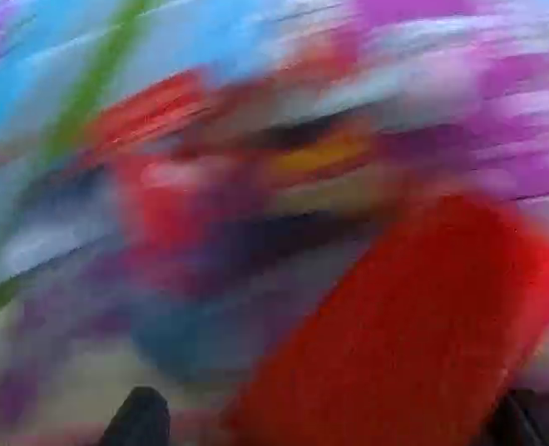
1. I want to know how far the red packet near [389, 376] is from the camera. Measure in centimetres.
10.9 centimetres.
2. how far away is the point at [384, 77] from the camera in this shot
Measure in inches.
8.2 inches.
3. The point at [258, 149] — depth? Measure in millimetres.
202 millimetres.
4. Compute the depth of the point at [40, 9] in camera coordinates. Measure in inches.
19.2 inches.
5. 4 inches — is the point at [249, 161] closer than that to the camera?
No.
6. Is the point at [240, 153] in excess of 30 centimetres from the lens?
No.
